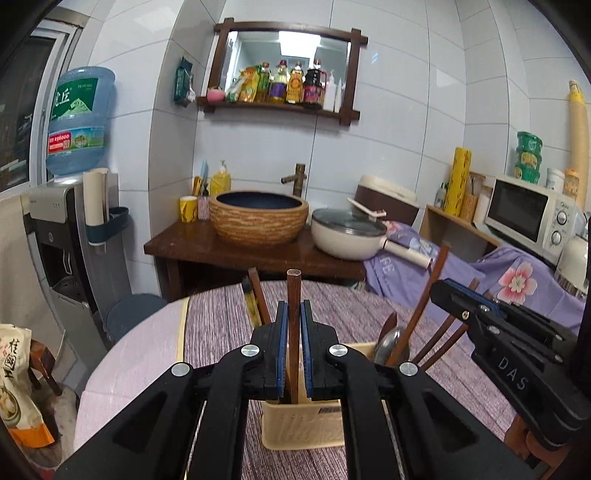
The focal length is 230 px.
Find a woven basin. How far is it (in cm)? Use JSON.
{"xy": [259, 218], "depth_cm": 69.9}
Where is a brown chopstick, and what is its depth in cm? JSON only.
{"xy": [294, 295], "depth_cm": 11.7}
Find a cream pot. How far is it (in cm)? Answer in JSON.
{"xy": [347, 236], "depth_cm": 70.9}
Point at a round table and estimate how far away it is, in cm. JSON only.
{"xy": [222, 318], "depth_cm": 42.8}
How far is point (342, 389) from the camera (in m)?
0.064
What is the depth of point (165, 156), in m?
0.739
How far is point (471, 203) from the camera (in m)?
0.868
